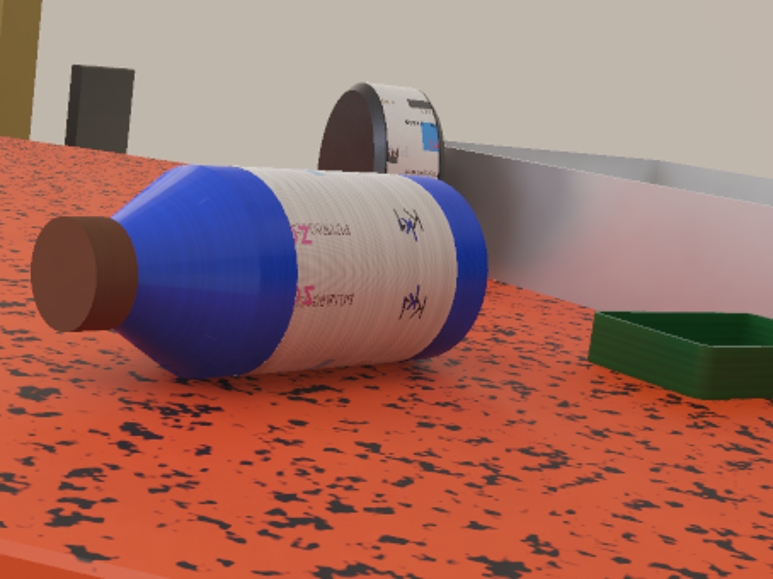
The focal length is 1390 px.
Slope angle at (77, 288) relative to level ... 90 degrees
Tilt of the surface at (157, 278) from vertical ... 5 degrees
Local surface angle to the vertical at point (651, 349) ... 0 degrees
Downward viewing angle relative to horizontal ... 9 degrees
